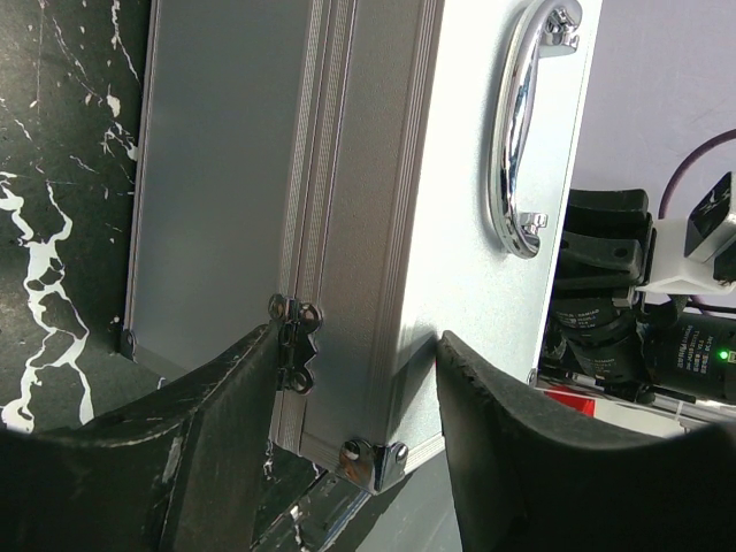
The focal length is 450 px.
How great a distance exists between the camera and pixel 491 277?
0.562 ft

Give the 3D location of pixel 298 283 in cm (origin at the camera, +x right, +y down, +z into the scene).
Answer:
(-1.9, 0.1, 14.4)

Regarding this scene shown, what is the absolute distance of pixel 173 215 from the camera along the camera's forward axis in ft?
0.608

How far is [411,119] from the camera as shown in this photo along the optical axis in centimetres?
12.2

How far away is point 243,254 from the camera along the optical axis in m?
0.159

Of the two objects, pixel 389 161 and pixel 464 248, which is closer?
pixel 389 161

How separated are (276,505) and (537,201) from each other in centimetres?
28.9

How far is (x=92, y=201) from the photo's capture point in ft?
0.665

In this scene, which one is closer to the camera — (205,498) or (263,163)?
(205,498)

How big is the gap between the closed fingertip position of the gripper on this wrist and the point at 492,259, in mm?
61

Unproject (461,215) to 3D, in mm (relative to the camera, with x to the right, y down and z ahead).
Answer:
(32, -20, 144)

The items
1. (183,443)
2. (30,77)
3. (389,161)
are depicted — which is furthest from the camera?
(30,77)

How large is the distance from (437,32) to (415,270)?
0.064 meters

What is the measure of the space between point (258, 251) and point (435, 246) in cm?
6.0

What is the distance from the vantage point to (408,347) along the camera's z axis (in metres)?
0.132

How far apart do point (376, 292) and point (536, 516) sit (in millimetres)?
75

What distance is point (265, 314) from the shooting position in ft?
0.508

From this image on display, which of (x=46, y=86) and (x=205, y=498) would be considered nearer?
(x=205, y=498)

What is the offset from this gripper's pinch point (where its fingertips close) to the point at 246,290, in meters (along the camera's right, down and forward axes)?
(-0.038, -0.015, 0.010)

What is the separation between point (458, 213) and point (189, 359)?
124mm

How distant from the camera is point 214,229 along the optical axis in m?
0.168

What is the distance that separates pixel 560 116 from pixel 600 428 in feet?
0.568

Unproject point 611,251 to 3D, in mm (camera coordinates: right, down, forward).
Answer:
(150, -17, 267)

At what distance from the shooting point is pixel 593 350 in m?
0.334

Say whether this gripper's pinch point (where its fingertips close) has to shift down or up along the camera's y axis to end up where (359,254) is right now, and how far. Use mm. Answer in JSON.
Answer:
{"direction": "up", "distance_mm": 26}

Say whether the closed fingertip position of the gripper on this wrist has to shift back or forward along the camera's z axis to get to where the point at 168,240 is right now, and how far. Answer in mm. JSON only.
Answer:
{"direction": "forward", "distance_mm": 40}

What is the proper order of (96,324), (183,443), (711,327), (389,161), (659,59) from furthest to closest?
1. (659,59)
2. (711,327)
3. (96,324)
4. (389,161)
5. (183,443)
